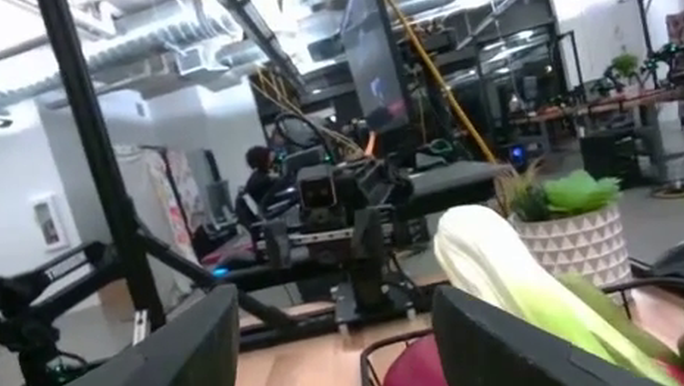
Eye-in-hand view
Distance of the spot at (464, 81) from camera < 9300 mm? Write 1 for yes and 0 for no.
1
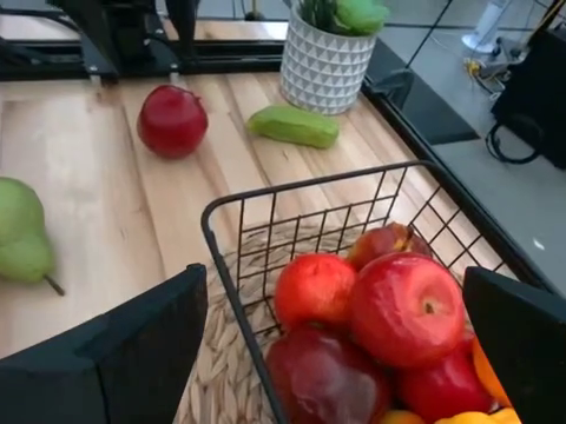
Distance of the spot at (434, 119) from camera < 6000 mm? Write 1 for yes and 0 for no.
1
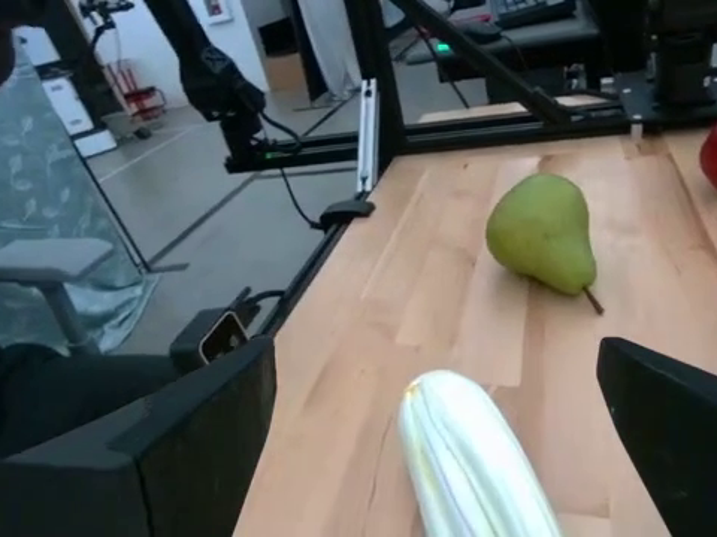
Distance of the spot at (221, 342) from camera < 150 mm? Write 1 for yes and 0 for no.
0
